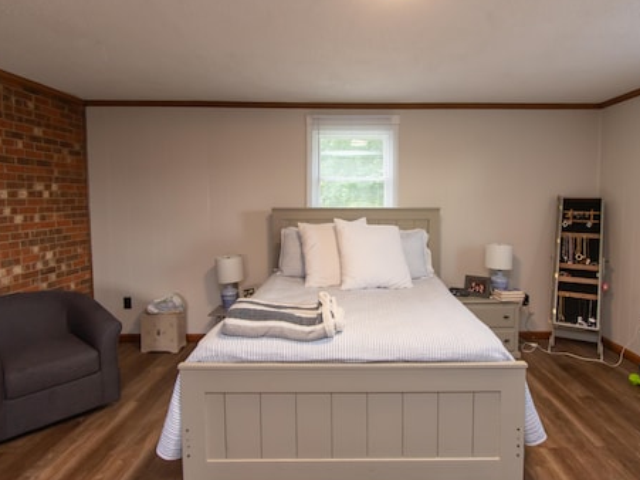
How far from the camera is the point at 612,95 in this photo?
3351 millimetres

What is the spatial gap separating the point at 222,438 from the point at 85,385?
4.33 feet

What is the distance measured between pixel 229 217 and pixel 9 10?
2163mm

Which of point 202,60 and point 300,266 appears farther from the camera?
point 300,266

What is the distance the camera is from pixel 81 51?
2707 millimetres

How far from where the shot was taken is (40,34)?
8.02 feet

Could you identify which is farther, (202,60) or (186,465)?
(202,60)

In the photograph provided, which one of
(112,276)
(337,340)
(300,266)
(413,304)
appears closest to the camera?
(337,340)

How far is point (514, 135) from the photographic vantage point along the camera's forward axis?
3.80 m

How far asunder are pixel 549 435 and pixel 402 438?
1.10 metres

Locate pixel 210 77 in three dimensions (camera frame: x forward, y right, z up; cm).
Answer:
(317, -76, 116)

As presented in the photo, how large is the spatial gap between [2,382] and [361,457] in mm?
1980

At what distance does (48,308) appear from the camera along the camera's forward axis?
10.2 feet

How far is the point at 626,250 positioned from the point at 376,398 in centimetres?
287

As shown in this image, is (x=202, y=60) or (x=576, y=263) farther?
(x=576, y=263)

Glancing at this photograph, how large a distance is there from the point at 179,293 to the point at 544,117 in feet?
12.3

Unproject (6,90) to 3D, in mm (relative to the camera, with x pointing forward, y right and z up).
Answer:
(3232, -2148, 1037)

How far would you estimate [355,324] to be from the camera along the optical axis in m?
2.07

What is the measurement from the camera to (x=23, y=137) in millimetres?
3385

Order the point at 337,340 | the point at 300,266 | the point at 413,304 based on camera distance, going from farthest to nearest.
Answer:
the point at 300,266 > the point at 413,304 > the point at 337,340

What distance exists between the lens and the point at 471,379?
5.76 feet

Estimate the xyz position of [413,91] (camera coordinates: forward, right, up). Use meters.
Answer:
(3.41, 0.77, 1.20)

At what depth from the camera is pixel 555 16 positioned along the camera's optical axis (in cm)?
193
